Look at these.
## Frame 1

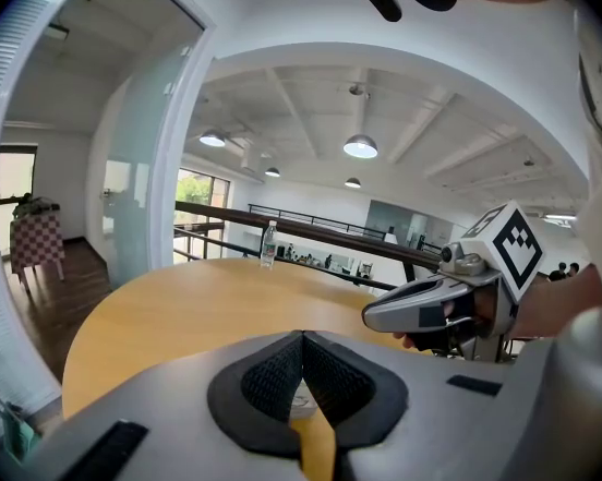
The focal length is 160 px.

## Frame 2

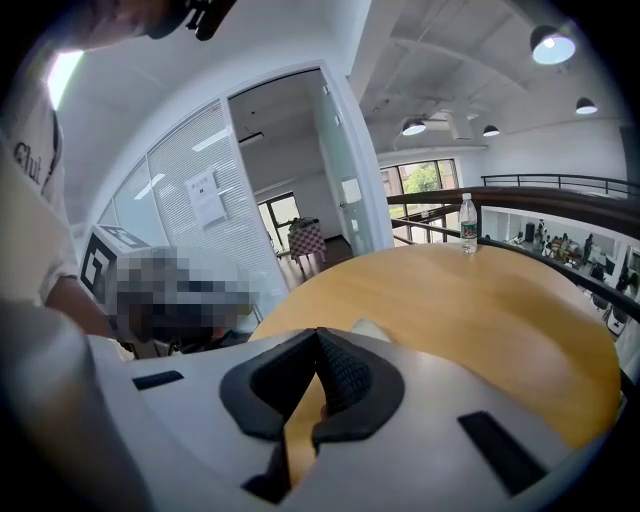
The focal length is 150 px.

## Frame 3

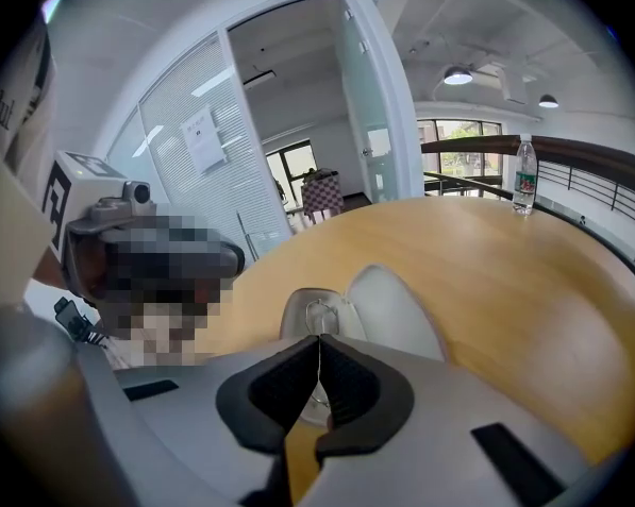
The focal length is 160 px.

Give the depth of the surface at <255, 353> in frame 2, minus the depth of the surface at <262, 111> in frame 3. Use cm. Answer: -262
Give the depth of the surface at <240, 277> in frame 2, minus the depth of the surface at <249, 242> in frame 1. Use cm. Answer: -476
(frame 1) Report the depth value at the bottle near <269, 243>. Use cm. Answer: 77
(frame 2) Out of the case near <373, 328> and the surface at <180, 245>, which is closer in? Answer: case near <373, 328>
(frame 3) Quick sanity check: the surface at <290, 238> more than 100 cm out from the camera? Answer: No
